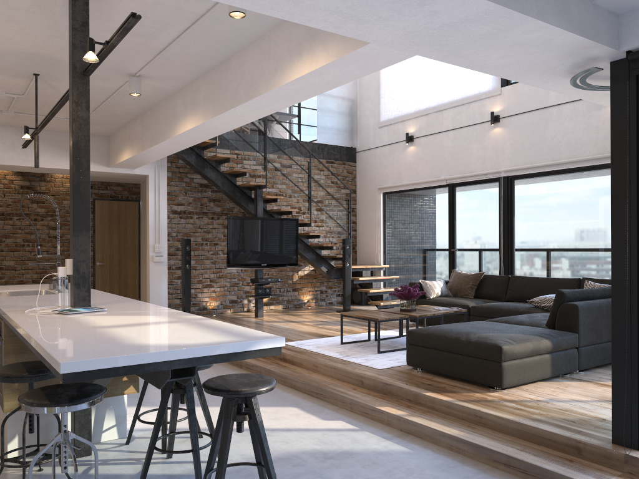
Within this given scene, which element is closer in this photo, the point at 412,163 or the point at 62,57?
the point at 62,57

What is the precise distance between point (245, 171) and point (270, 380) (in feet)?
19.3

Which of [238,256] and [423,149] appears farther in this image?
[423,149]

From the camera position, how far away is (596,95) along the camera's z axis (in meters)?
3.62

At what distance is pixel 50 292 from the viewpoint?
4.74m

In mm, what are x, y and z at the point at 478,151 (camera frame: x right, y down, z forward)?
(2334, -1414, 8132)

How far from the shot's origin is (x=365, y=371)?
15.5 feet

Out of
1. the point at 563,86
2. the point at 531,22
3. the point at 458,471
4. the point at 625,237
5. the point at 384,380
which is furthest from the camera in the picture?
the point at 384,380

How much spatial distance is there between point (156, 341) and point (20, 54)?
3.63 meters

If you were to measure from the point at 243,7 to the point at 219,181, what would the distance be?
6.24m

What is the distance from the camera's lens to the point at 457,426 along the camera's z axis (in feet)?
11.7

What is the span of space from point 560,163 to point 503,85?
1.52 m

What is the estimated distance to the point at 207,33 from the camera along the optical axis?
13.5ft

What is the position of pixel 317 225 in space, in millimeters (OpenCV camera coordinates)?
(-39, -407, 9976)

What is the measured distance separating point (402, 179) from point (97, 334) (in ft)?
25.3

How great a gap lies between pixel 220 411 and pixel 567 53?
2.51 meters

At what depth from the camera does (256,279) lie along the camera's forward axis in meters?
8.14

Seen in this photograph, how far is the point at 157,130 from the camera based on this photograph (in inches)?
243

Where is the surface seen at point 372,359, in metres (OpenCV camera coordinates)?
(0.50, 1.05, 5.20)

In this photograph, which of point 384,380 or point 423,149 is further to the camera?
point 423,149

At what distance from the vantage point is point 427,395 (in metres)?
3.96

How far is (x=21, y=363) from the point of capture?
9.94ft

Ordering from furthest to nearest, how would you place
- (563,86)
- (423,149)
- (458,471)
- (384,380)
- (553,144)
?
1. (423,149)
2. (553,144)
3. (384,380)
4. (563,86)
5. (458,471)
